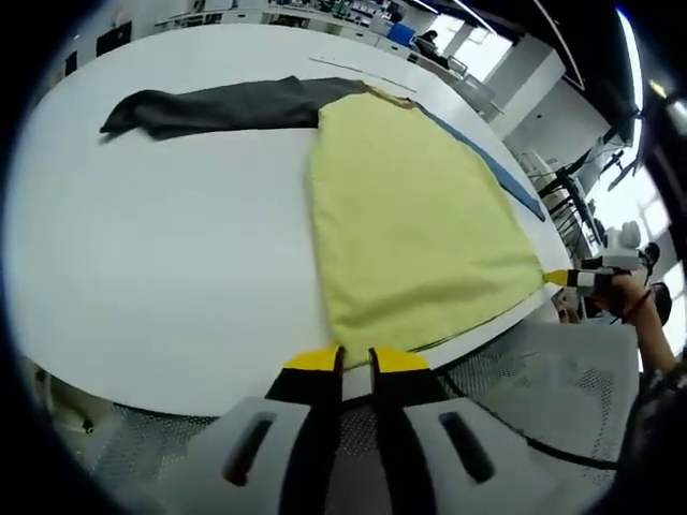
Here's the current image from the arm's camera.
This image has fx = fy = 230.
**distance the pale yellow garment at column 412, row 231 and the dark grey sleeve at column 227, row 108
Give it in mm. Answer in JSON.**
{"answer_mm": 235}

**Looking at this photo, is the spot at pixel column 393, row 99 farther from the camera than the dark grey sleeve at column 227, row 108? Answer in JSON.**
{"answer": true}

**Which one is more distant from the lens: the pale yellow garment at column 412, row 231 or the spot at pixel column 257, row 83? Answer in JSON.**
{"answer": "spot at pixel column 257, row 83"}

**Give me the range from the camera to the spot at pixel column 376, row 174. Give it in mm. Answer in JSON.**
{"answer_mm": 213}

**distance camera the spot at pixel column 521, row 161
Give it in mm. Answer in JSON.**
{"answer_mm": 2201}

